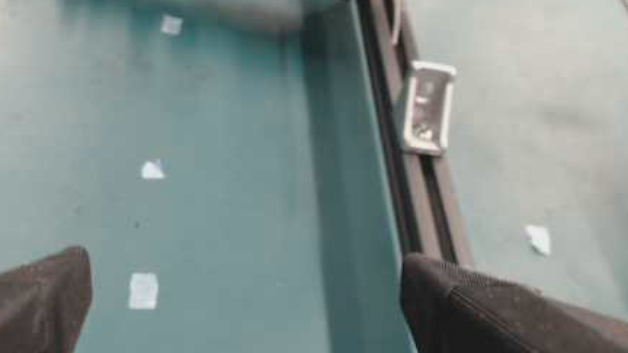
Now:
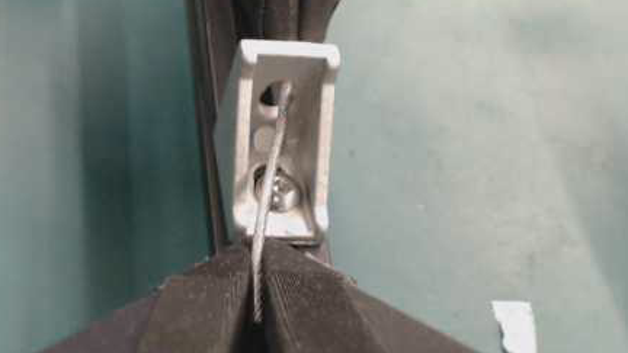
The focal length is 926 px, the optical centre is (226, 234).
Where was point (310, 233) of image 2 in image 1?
[438, 149]
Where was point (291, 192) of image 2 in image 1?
[429, 133]
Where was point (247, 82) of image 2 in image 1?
[412, 79]
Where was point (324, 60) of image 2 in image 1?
[448, 73]
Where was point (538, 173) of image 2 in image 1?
[555, 177]
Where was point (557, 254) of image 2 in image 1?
[564, 212]
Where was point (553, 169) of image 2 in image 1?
[564, 177]
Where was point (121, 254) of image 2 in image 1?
[336, 178]
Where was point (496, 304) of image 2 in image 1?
[528, 226]
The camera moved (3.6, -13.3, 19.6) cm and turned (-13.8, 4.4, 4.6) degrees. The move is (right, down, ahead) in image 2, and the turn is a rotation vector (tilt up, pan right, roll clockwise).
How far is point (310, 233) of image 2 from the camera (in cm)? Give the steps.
In image 1: (438, 149)
Lens distortion: small
Corrected for the turn = (438, 149) rotated by (13.8, -4.4, -4.6) degrees = (357, -97)
Parallax in y = -97 - 233 = -330 px
Pixels from centre = -97 - 234 = -331 px
Depth = (focal length * move down - pixels from centre * move ahead) / parallax = (926 * (-13.3) - (-331) * 19.6) / (-330) = (-12315.8 - (-6487.6)) / (-330) = -5828.2 / (-330) = 17.7 cm
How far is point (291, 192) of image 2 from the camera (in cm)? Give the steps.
In image 1: (429, 133)
Lens distortion: small
Corrected for the turn = (429, 133) rotated by (13.8, -4.4, -4.6) degrees = (347, -114)
Parallax in y = -114 - 192 = -306 px
Pixels from centre = -114 - 234 = -348 px
Depth = (focal length * move down - pixels from centre * move ahead) / parallax = (926 * (-13.3) - (-348) * 19.6) / (-306) = (-12315.8 - (-6820.8)) / (-306) = -5495 / (-306) = 18.0 cm
